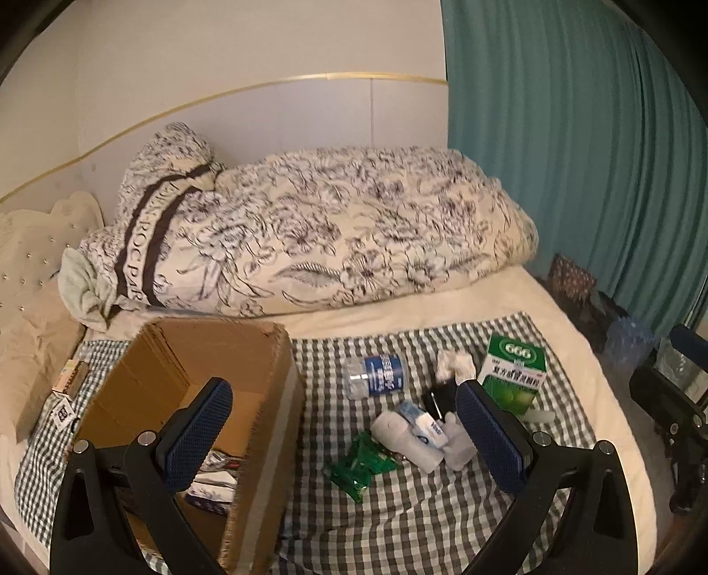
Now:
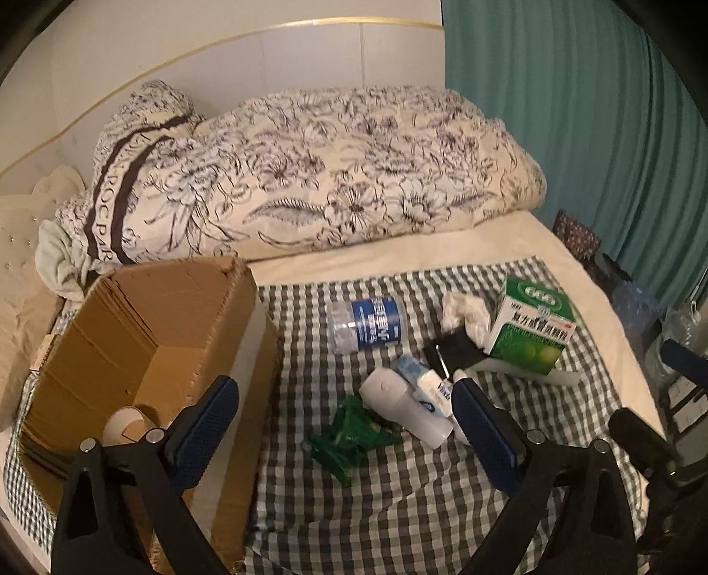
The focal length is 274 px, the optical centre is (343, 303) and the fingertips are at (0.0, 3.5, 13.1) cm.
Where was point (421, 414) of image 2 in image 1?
[418, 446]
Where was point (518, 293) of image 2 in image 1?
[499, 350]
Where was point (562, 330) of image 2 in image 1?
[535, 378]
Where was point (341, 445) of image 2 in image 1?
[356, 469]
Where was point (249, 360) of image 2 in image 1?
[287, 404]
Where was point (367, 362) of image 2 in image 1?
[376, 406]
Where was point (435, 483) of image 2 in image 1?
[430, 500]
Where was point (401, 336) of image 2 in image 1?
[403, 386]
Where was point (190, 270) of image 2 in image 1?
[234, 329]
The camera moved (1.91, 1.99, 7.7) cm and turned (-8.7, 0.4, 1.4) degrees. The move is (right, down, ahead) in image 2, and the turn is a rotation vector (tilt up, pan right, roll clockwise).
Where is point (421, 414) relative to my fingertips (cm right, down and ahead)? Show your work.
In image 1: (418, 446)
Lens distortion: too large to triangulate
Depth ≈ 23.3 cm
Right of the camera ≈ 7.3 cm
Down from the camera ≈ 10.3 cm
Offset = (right, down, depth) - fingertips = (7.3, 10.3, 23.3) - (0.0, 3.5, 13.1) = (7.3, 6.8, 10.2) cm
Between the fingers? no
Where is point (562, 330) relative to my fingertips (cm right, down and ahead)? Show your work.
In image 1: (535, 378)
Lens distortion: too large to triangulate
Depth ≈ 21.7 cm
Right of the camera ≈ 23.0 cm
Down from the camera ≈ 2.8 cm
Offset = (right, down, depth) - fingertips = (23.0, 2.8, 21.7) - (0.0, 3.5, 13.1) = (23.0, -0.7, 8.6) cm
Between the fingers? no
